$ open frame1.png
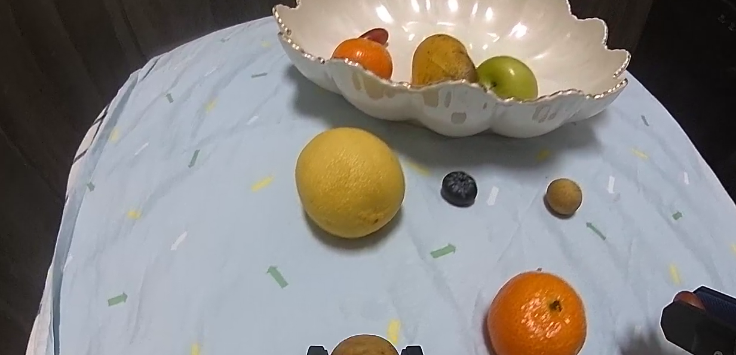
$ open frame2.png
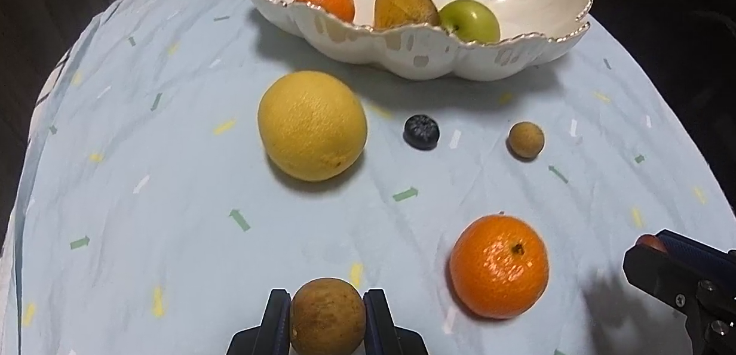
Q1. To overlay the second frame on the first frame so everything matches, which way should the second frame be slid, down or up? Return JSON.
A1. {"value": "down"}

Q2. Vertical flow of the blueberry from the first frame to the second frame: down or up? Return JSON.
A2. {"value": "up"}

